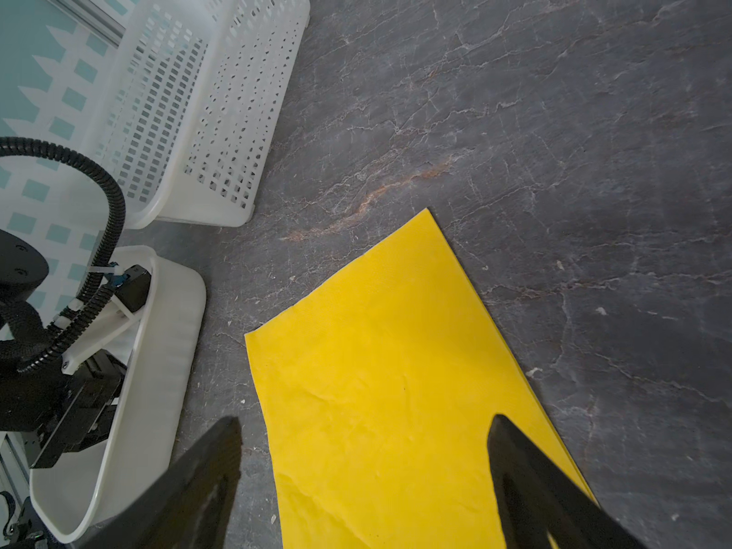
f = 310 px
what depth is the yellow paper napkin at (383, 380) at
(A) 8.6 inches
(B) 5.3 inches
A
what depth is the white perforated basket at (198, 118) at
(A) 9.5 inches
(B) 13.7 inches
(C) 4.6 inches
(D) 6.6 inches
A
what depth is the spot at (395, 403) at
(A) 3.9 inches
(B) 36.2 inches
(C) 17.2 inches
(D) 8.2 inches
D
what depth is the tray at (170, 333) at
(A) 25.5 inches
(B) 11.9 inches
B
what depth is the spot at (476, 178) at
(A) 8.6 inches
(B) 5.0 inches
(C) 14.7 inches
A
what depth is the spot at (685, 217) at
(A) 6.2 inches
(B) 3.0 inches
A
